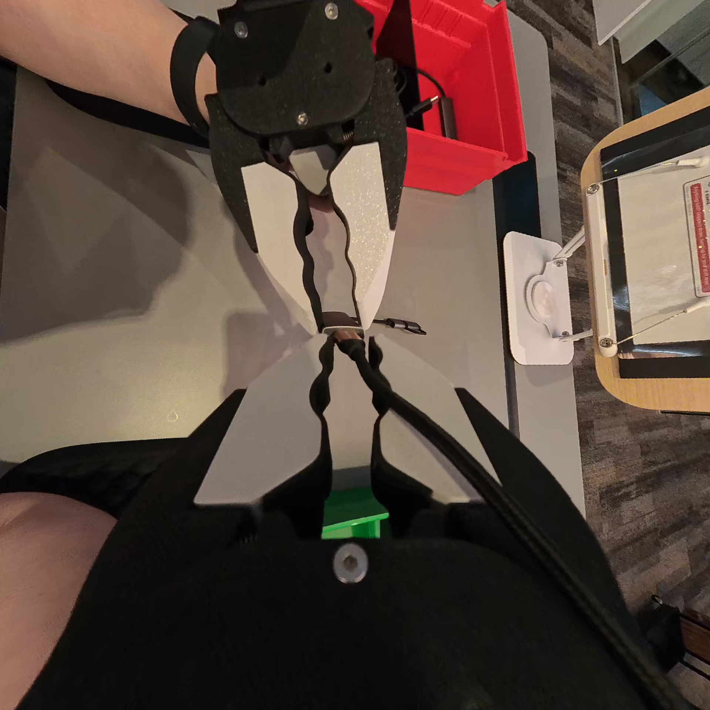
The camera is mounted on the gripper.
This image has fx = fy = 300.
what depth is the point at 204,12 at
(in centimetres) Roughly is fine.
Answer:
32 cm.
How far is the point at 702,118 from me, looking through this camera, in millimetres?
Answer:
318 mm.
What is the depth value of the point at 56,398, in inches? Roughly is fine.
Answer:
10 in.
